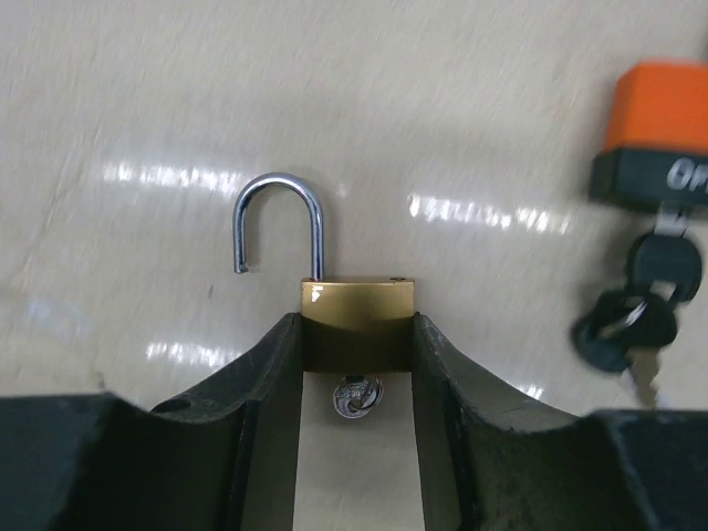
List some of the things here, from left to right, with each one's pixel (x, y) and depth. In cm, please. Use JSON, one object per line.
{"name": "black key", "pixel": [628, 320], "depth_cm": 13.3}
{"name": "orange and black box", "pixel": [654, 154], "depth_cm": 12.4}
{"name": "black key", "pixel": [654, 258], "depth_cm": 13.2}

